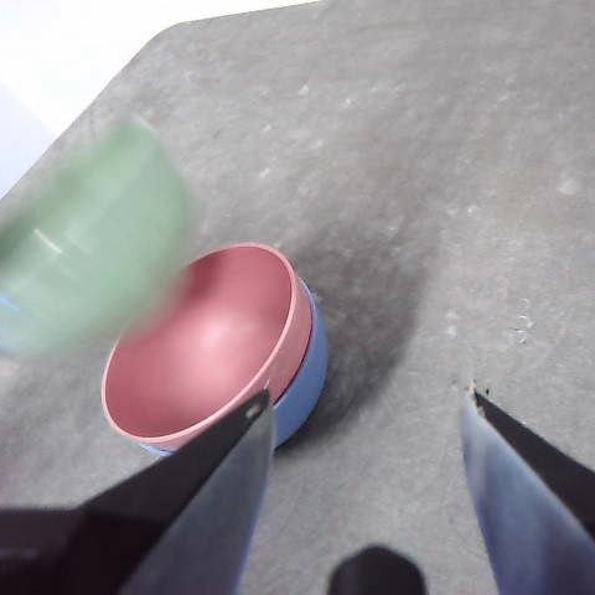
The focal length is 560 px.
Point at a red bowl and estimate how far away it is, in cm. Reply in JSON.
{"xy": [229, 337], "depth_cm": 44.1}
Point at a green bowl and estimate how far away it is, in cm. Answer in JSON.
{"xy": [92, 251], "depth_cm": 27.9}
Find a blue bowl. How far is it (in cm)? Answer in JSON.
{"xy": [296, 403], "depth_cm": 34.3}
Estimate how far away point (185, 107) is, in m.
0.76
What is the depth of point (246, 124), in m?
0.68
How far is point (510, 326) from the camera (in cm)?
38.5
